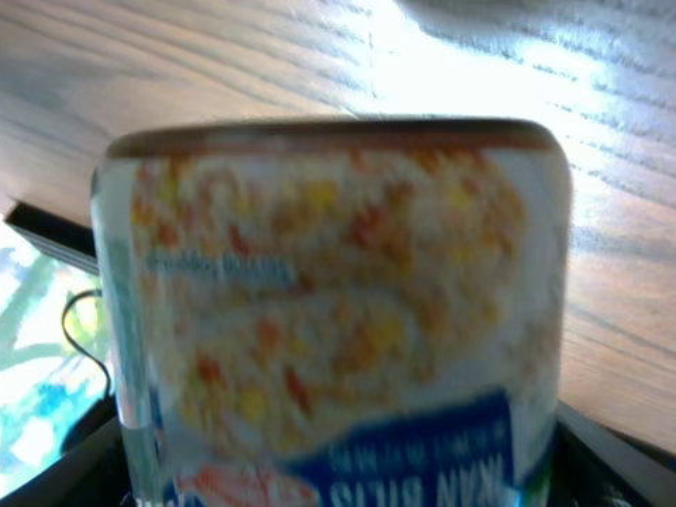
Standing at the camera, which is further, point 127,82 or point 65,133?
point 65,133

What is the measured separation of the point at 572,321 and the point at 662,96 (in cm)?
11.7

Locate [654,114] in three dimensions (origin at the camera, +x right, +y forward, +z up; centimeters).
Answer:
(7.0, 10.2, 3.1)

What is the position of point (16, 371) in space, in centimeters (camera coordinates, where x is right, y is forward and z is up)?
(-66.4, 91.9, -24.3)

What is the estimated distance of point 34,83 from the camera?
0.195 metres

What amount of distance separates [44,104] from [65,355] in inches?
40.10

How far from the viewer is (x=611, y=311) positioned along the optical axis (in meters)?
0.177

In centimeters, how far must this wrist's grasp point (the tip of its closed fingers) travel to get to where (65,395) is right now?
122.8

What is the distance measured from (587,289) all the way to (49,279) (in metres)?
1.012

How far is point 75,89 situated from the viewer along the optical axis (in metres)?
0.186

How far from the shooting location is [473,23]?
10.0 cm

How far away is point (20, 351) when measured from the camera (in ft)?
2.983

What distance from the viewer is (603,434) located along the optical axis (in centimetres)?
6.8

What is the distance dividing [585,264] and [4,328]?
39.94 inches

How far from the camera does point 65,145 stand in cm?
23.7

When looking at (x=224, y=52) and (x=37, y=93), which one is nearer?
(x=224, y=52)

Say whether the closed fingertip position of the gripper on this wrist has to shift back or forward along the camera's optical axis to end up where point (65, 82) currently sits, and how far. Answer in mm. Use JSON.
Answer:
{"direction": "forward", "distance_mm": 89}

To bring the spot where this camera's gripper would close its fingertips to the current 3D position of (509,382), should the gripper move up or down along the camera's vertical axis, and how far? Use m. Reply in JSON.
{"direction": "up", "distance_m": 0.018}

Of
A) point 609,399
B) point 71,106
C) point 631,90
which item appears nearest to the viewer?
point 631,90

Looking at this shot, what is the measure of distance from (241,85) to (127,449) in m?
0.115

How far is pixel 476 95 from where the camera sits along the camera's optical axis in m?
0.115

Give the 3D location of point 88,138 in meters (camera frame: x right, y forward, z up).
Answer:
(-0.123, 0.221, 0.057)

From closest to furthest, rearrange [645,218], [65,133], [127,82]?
[645,218] → [127,82] → [65,133]

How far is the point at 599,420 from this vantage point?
0.929 ft

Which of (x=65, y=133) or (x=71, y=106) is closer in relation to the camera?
(x=71, y=106)

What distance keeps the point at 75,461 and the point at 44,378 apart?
115.0 cm

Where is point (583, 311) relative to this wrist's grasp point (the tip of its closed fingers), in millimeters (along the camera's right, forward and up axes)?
(100, 88, 11)
